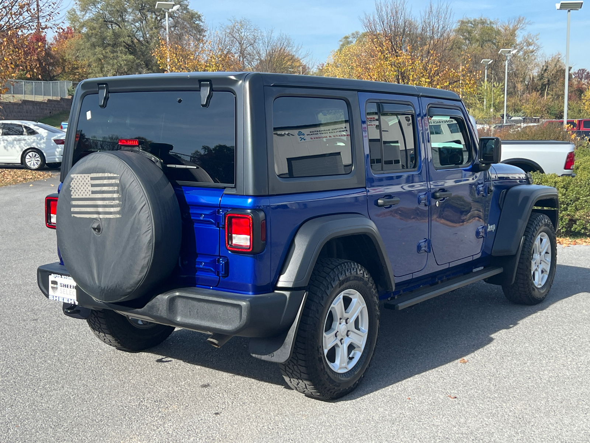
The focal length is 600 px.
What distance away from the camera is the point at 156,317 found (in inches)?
139

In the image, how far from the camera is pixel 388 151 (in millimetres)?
4387

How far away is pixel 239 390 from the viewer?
13.1 ft

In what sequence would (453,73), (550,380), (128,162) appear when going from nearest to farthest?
(128,162), (550,380), (453,73)

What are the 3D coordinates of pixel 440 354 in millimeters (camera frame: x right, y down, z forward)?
(1116, 1025, 4629)

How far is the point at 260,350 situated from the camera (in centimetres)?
354

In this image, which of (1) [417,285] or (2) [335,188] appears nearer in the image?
(2) [335,188]

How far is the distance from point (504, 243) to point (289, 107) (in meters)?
2.95

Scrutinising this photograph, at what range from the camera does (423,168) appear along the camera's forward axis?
15.4ft

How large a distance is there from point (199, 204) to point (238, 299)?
1.99 ft

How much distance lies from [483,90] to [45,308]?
47743 mm

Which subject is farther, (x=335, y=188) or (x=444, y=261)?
(x=444, y=261)

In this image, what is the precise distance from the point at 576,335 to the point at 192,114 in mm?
3712

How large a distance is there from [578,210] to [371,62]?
1687 cm

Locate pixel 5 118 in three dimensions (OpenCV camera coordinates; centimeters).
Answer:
(-1782, -634, 3703)

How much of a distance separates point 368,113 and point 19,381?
9.89 feet

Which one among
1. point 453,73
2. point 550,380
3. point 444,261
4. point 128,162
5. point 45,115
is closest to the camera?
point 128,162

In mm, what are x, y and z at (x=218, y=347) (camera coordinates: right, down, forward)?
(-484, 790, 3789)

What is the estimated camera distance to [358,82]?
4.20 metres

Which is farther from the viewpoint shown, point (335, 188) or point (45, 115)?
point (45, 115)

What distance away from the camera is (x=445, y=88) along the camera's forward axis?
72.5 ft

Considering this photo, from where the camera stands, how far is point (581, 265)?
784 cm

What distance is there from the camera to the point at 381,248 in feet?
13.3
